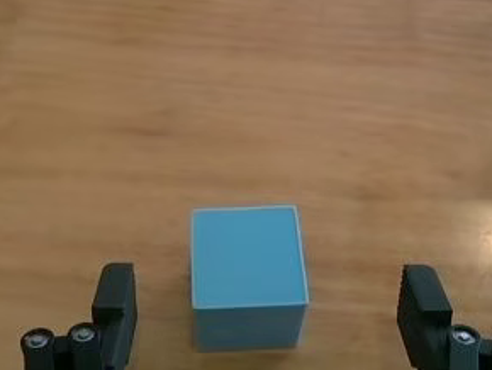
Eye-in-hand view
Measured across, the light blue building block at column 251, row 291 comes to 3 centimeters.
The light blue building block at column 251, row 291 lies at roughly 17 centimeters from the camera.
